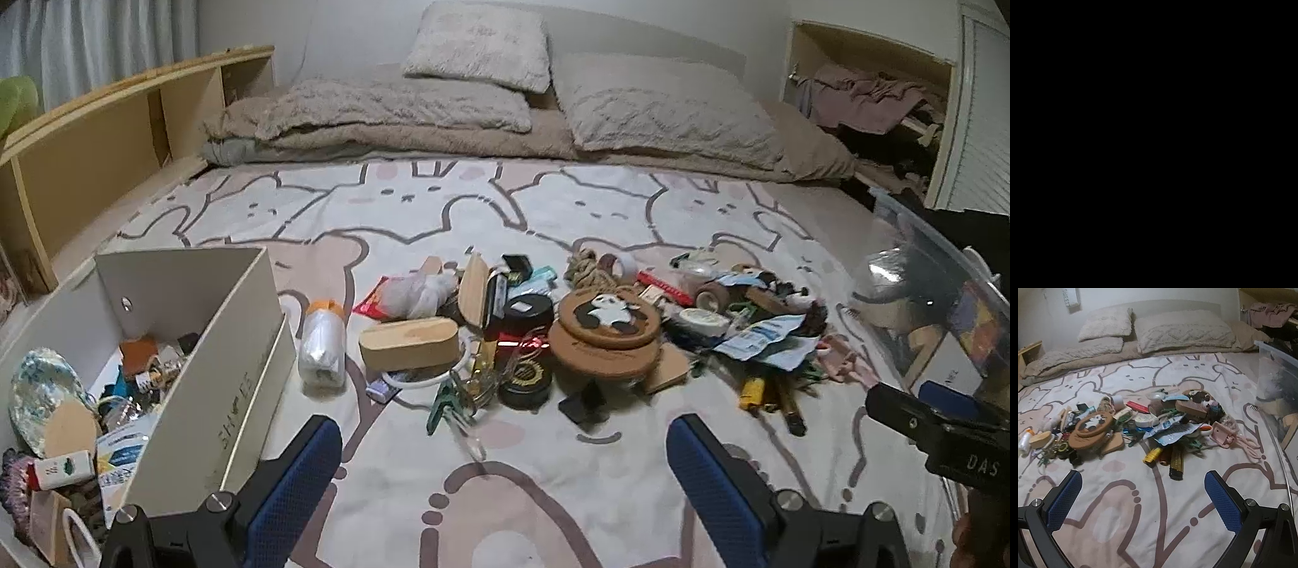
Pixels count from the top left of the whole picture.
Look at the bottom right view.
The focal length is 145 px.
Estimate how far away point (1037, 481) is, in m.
0.259
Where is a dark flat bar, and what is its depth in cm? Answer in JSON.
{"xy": [1177, 462], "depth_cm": 25.2}
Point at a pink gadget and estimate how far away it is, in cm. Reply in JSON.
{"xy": [1222, 435], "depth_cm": 26.0}
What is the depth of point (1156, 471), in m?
0.256
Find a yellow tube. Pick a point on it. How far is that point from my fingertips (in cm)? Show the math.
Where the fingertips would meet: at (1145, 469), depth ≈ 12.9 cm
Yellow tube: at (1152, 454), depth ≈ 26.8 cm
Forward = object depth - fingertip depth = 26.8 - 12.9 = 13.9 cm
Right of the fingertips ≈ 1.5 cm
Down from the fingertips ≈ 1.0 cm
Total distance = √(forward² + right² + down²) = √(13.9² + 1.5² + 1.0²) = 14.0 cm
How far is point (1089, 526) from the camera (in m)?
0.185
